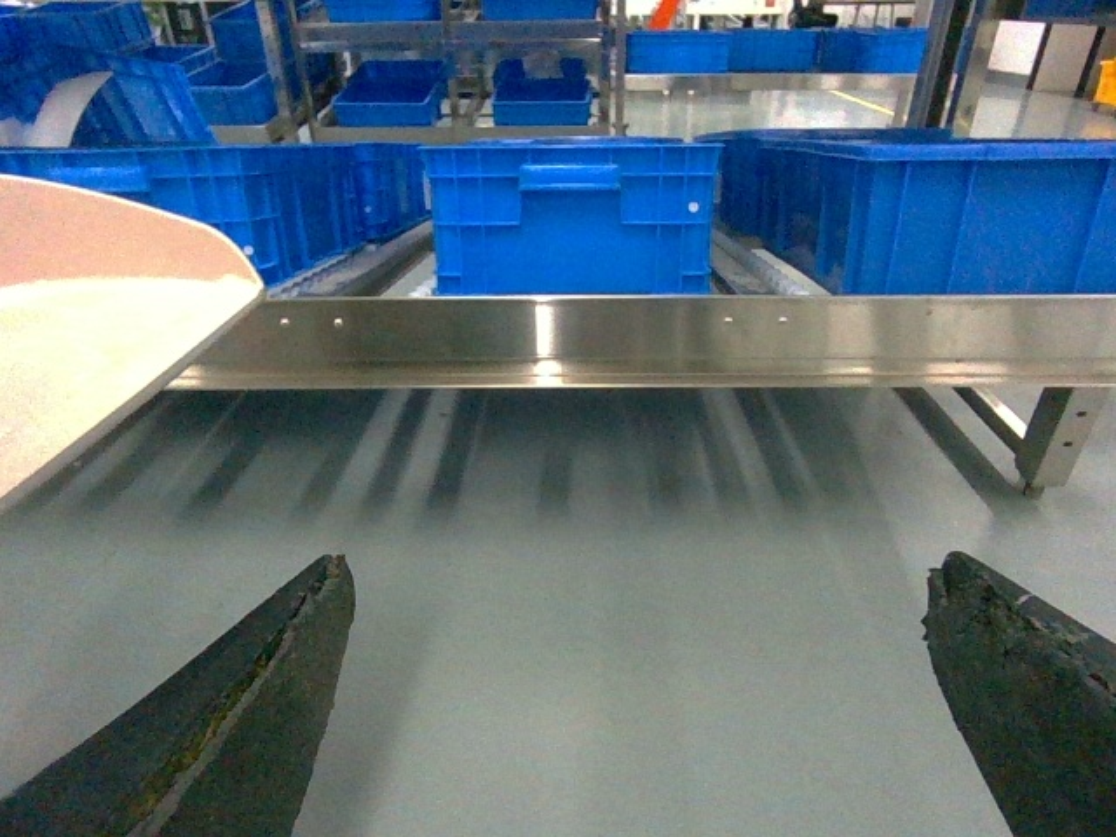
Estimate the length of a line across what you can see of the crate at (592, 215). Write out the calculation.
Real span ≈ 29.5 cm
Endpoints: (433, 217), (712, 214)
Apparent span = sqrt((712 - 433)^2 + (217 - 214)^2) = 279 px
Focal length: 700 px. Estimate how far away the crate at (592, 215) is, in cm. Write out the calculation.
Depth = focal length * real span / apparent span = 700 * 29.5 / 279 = 74.0 cm
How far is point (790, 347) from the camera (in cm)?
74.0
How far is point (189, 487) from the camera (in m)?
1.073
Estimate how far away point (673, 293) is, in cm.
76.8
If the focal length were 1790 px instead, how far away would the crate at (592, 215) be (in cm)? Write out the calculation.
Depth = focal length * real span / apparent span = 1790 * 29.5 / 279 = 189.3 cm
